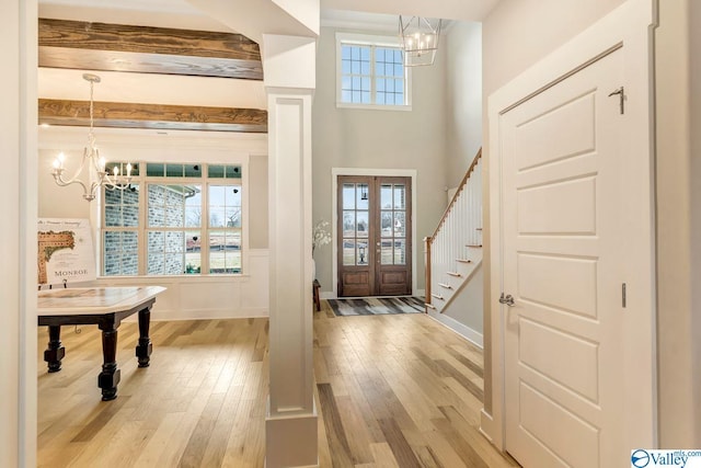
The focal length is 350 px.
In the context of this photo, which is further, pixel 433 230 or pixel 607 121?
pixel 433 230

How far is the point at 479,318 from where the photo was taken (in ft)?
13.3

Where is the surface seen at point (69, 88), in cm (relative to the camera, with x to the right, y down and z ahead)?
(-309, -160, 387)

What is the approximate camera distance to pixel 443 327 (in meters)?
4.79

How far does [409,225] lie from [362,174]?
143 cm

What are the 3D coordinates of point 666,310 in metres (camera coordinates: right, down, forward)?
(1.03, 0.25, 1.15)

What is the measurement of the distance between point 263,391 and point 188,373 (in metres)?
0.88

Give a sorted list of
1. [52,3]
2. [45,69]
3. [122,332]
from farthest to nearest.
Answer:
[122,332] > [45,69] > [52,3]

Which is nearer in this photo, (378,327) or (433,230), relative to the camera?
(378,327)

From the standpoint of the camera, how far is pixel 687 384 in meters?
1.11

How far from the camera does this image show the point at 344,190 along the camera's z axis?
712 centimetres

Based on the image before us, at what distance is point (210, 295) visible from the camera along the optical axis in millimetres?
5367

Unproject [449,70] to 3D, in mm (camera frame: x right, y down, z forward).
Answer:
(2066, -3401, 7336)

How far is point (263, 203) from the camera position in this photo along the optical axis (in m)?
5.46

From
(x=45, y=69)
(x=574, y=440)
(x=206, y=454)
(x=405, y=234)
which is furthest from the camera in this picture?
(x=405, y=234)

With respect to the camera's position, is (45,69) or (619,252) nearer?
(619,252)

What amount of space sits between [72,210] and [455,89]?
6.91 meters

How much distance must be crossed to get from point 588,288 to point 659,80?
801 millimetres

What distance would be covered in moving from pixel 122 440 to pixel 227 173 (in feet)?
13.1

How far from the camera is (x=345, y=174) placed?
279 inches

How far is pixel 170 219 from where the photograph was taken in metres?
5.38

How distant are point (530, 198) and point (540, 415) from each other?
1.09m

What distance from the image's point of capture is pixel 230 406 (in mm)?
2648
